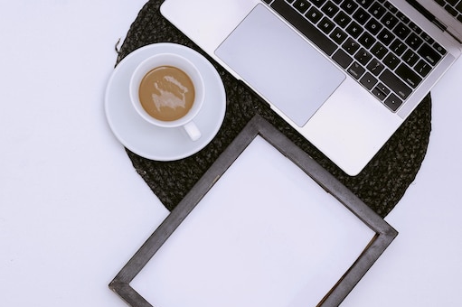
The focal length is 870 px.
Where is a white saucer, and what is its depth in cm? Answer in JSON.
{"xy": [153, 134], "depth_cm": 101.6}
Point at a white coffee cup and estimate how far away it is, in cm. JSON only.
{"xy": [190, 73], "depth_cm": 99.7}
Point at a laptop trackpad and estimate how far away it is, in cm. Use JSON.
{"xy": [280, 65], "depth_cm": 102.6}
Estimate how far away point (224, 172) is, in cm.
100.6
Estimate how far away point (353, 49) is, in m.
1.017
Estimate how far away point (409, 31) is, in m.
1.013
